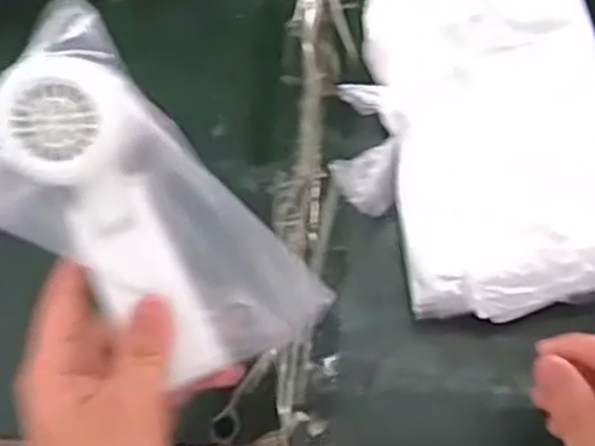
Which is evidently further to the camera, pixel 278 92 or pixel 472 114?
pixel 278 92

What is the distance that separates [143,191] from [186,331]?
0.072 metres

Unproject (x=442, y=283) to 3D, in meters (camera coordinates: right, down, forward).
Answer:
(0.088, 0.037, 0.456)

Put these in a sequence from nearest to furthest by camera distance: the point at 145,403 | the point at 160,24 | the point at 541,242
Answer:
the point at 145,403 → the point at 541,242 → the point at 160,24

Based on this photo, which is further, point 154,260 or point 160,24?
point 160,24

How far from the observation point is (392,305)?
495 millimetres

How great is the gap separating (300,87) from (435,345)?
217mm

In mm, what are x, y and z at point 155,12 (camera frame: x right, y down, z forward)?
(-112, -168, 615)

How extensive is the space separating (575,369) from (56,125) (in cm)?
26.5

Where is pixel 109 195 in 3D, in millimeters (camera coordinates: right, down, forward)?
(-88, -13, 368)

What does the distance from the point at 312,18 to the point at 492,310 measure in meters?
0.272

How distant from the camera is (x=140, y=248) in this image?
375 mm

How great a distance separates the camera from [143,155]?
357mm

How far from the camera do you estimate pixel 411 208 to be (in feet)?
1.546

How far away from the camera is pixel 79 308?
0.379 metres

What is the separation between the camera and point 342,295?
503 millimetres

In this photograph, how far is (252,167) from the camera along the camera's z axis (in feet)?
1.825

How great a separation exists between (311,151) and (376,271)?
0.100 metres

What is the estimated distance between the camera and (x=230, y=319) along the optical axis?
0.375m

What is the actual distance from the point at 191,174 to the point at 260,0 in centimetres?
29.2

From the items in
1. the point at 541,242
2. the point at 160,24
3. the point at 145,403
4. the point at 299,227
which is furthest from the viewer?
the point at 160,24

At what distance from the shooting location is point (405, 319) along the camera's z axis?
0.491 meters

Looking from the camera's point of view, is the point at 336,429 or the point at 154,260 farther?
the point at 336,429
